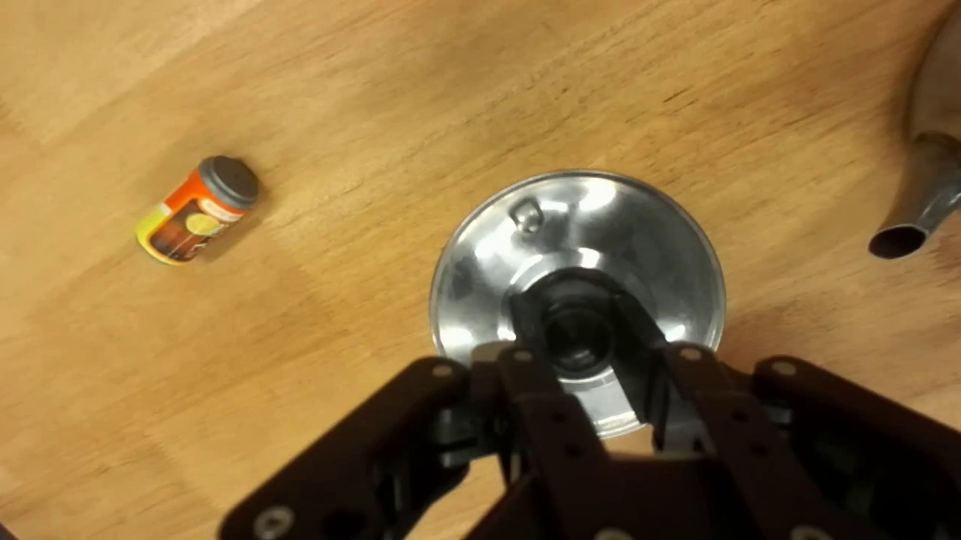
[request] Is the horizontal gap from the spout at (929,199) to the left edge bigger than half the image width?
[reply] yes
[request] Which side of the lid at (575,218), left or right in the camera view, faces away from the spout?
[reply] left
